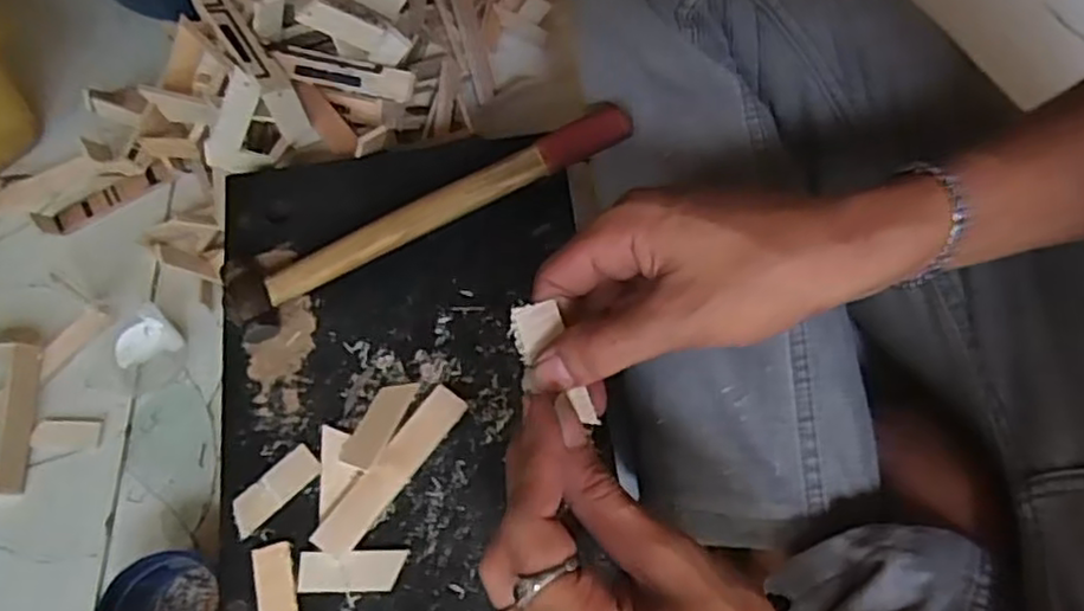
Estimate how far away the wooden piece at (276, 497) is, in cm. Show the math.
Edge pixels: (235, 524), (313, 455)
Physical span across the view ≈ 5.4 cm
Span in the image = √((313 - 235)² + (524 - 455)²) = 104 px
Focal length ≈ 790 px
Depth = focal length · physical span / span in the image = 790 · 5.4 / 104 = 41.0 cm
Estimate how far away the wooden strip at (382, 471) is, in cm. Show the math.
Edge pixels: (456, 395), (323, 552)
Physical span across the view ≈ 10.5 cm
Span in the image = √((456 - 323)² + (552 - 395)²) = 206 px
Depth = focal length · physical span / span in the image = 790 · 10.5 / 206 = 40.3 cm
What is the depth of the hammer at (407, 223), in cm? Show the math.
Edge pixels: (225, 313), (628, 112)
Physical span across the view ≈ 25.2 cm
Span in the image = √((628 - 225)² + (313 - 112)²) = 450 px
Depth = focal length · physical span / span in the image = 790 · 25.2 / 450 = 44.2 cm
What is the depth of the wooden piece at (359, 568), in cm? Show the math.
Edge pixels: (298, 573), (400, 570)
Physical span across the view ≈ 5.0 cm
Span in the image = √((400 - 298)² + (573 - 570)²) = 102 px
Depth = focal length · physical span / span in the image = 790 · 5.0 / 102 = 38.7 cm
